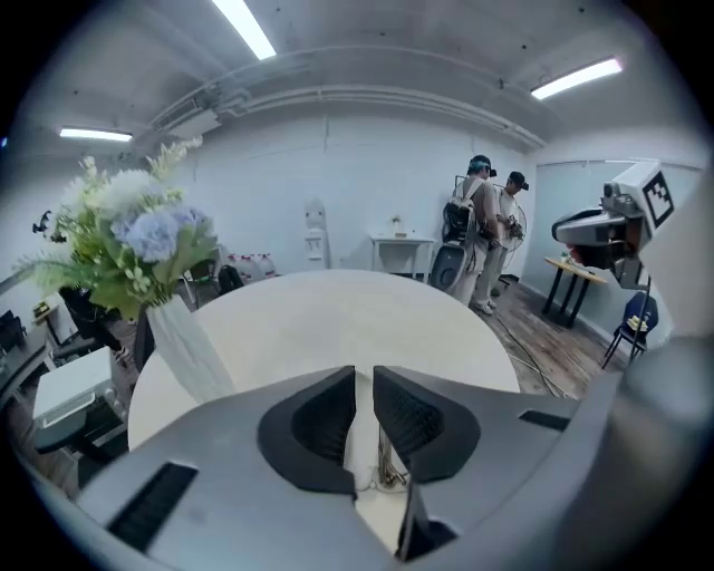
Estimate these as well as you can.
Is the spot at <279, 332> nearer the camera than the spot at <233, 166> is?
yes
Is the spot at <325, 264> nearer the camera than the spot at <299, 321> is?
no
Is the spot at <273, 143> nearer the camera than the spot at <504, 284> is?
yes
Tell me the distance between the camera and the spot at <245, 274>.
240 centimetres
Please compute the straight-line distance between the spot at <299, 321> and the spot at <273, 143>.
295 centimetres
